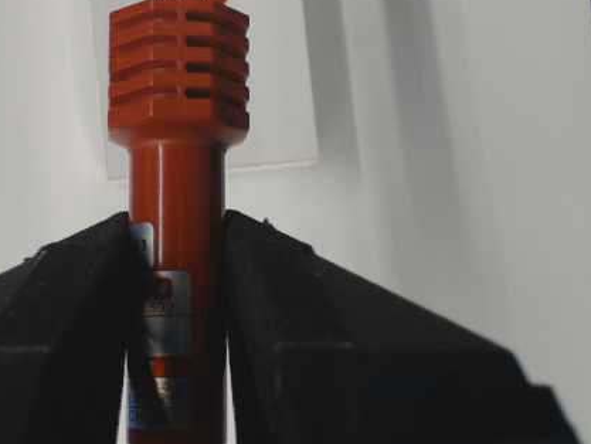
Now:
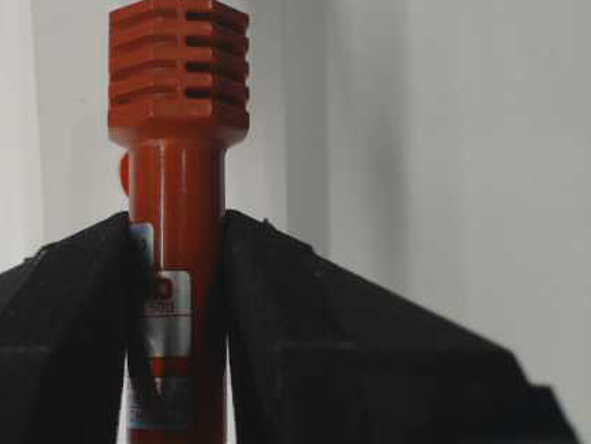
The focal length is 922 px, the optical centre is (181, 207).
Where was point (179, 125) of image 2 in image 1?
moved
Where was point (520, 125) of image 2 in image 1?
out of view
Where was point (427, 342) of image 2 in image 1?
on the gripper
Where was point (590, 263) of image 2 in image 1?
[583, 65]
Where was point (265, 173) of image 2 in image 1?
out of view
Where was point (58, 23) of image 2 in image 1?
out of view
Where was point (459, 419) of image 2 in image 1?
on the gripper
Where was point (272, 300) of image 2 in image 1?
on the gripper
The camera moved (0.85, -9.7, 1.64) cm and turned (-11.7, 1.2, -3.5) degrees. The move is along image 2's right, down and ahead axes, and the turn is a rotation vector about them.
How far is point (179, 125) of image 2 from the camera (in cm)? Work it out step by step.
In image 1: it moved, so can't triangulate
Depth ≈ 14.9 cm
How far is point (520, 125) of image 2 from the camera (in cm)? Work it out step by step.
In image 1: out of view, so can't triangulate
Depth ≈ 22.2 cm
